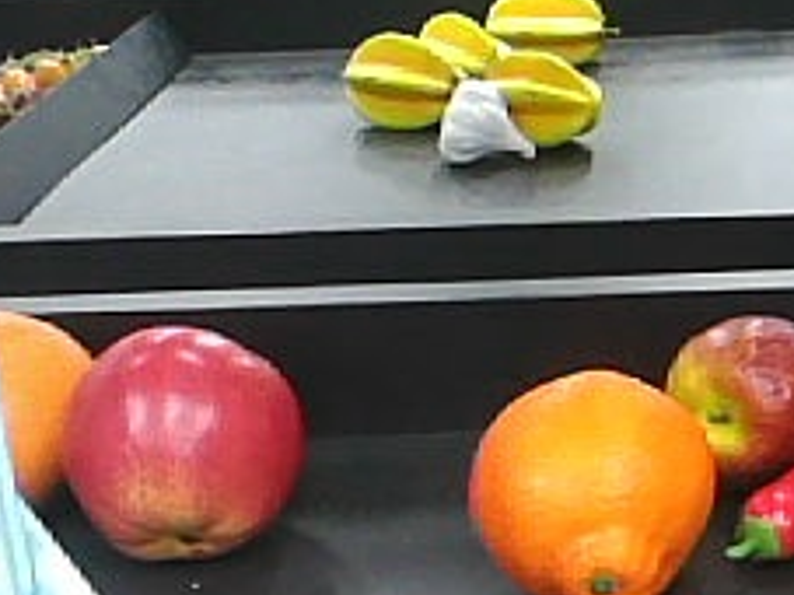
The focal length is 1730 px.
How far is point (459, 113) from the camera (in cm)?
121.7
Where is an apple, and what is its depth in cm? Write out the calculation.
Position in the image: (187, 435)
Edge pixels: (64, 442), (302, 442)
Span in the image = 302 − 64 = 238 px
Actual span ≈ 9.5 cm
Distance = focal length × actual span / span in the image = 1730 × 9.5 / 238 = 69.1 cm
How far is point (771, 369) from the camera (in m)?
0.741
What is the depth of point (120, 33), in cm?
155.6
